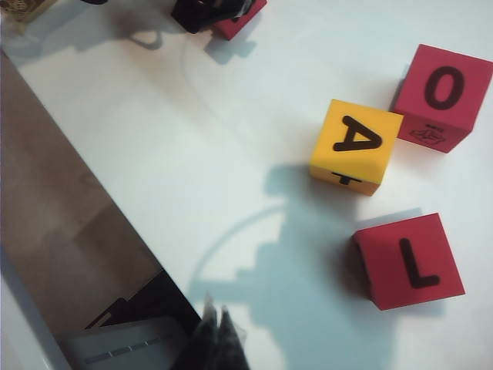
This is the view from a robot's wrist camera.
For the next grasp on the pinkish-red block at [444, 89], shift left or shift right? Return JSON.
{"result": "right"}
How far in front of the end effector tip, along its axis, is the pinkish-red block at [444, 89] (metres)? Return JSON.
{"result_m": 0.173}
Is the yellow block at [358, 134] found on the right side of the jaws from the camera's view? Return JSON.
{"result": true}
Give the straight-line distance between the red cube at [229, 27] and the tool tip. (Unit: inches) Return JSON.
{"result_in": 11.3}
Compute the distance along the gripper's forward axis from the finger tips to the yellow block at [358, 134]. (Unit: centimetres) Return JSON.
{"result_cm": 16.2}
